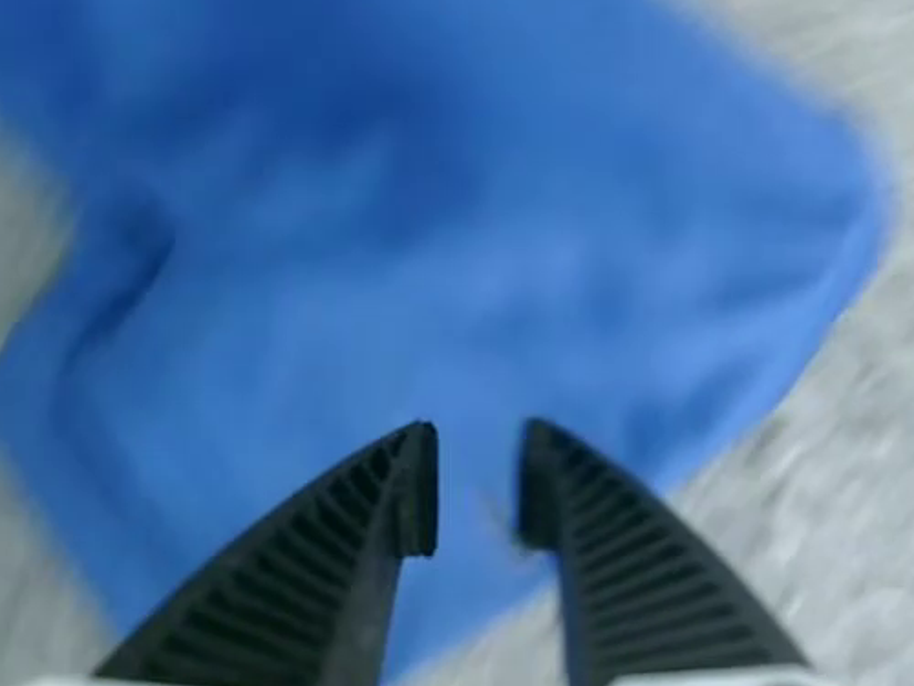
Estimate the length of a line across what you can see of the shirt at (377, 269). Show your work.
Actual size ≈ 22.1 cm
Edges: (63, 269), (874, 269)
Size in pixels = 874 - 63 = 811 px
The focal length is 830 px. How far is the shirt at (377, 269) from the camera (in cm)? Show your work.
Distance from the camera = focal length × actual size / size in pixels = 830 × 22.1 / 811 = 22.6 cm
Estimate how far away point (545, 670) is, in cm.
21.5
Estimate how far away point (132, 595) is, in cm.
20.0
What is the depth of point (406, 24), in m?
0.233
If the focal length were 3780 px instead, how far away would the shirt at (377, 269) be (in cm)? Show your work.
Distance from the camera = focal length × actual size / size in pixels = 3780 × 22.1 / 811 = 103.0 cm
